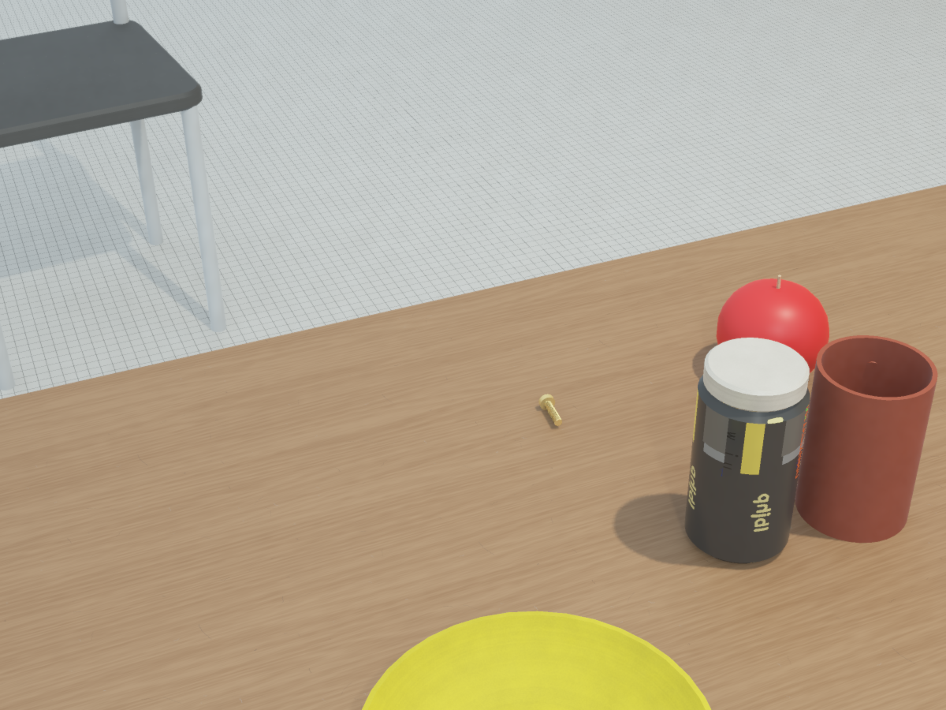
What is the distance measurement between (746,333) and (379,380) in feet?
0.91

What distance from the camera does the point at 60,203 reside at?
9.420ft

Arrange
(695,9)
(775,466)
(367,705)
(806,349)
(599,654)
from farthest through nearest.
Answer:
(695,9)
(806,349)
(775,466)
(599,654)
(367,705)

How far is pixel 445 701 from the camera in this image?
0.73 meters

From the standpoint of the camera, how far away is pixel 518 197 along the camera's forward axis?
9.415ft

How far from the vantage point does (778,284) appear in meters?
0.98

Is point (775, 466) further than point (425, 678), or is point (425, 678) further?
point (775, 466)

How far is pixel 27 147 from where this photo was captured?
311.8cm

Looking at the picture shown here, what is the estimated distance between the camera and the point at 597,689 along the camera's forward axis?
2.431 feet

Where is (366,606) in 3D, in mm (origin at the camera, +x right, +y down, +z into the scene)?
(-65, 153, 816)

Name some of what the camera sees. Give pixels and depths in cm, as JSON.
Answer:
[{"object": "mug", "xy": [864, 437], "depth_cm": 81.5}, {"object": "bolt", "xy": [549, 406], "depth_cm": 97.5}]

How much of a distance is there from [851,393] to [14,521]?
544mm

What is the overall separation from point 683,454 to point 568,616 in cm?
22.1

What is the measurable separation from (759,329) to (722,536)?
0.641 feet

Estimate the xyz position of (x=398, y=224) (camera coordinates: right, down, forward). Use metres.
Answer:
(-0.154, -0.270, 2.772)

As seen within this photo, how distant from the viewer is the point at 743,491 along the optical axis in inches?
31.69

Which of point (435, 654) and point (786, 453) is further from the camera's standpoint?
point (786, 453)

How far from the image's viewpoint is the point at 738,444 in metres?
0.79
